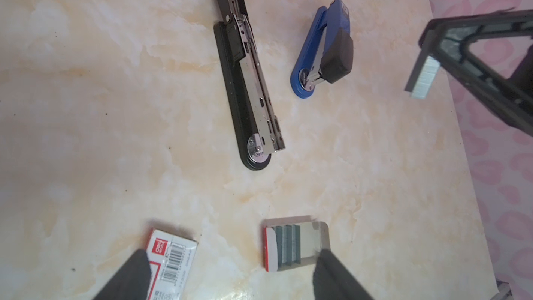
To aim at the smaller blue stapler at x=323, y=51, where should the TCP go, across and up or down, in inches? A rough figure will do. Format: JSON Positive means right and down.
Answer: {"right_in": 5, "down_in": -1}
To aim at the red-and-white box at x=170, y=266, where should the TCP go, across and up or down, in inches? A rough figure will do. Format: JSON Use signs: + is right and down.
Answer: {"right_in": -2, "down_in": 4}
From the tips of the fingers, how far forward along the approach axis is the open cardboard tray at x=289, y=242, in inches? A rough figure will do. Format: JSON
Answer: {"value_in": 5}
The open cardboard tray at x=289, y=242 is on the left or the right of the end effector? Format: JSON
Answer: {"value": "right"}
